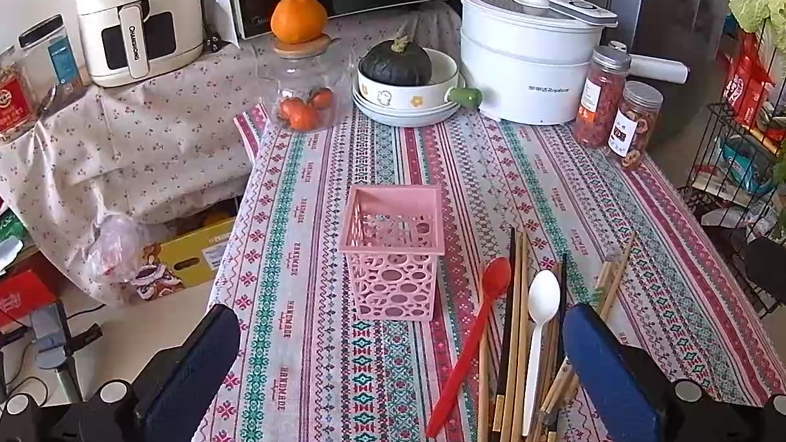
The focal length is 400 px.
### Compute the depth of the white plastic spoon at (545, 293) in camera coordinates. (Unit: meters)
0.35 metres

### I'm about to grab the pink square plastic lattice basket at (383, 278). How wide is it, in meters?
0.07 metres

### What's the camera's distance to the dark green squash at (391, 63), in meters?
0.54 metres

